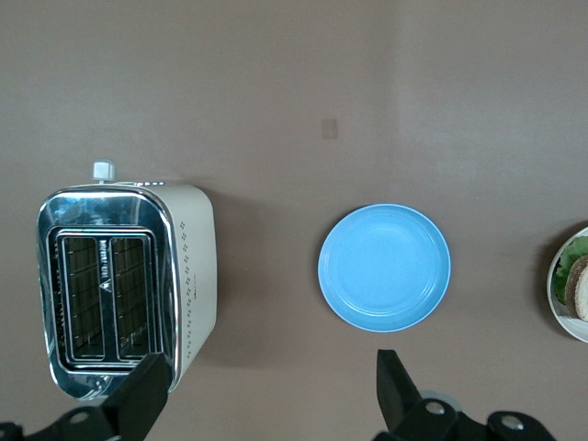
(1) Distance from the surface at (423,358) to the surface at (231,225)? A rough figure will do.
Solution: 375mm
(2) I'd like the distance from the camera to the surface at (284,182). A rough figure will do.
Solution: 545mm
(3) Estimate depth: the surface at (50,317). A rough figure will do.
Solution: 387mm
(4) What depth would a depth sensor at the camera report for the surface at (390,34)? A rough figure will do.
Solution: 514mm
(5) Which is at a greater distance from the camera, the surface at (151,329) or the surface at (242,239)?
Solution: the surface at (242,239)
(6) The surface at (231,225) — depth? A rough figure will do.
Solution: 556mm
